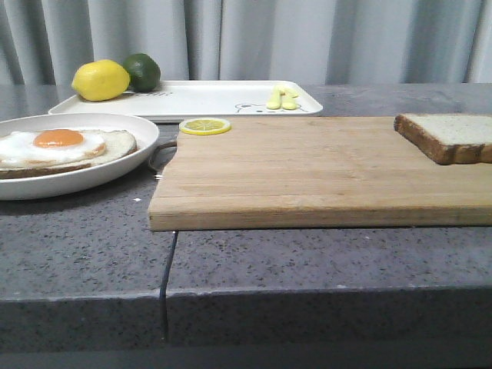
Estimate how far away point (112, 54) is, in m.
0.771
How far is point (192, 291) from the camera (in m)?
0.206
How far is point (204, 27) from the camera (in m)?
0.746
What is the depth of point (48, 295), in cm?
20.1
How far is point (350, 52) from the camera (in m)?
0.857
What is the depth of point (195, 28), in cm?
78.2
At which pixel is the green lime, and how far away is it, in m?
(144, 70), 0.656 m
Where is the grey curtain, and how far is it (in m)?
(43, 42), 0.852 m
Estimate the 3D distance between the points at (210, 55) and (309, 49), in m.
0.208
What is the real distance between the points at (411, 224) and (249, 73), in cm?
62.7
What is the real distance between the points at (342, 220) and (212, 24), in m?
0.607
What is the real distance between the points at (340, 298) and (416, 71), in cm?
83.5
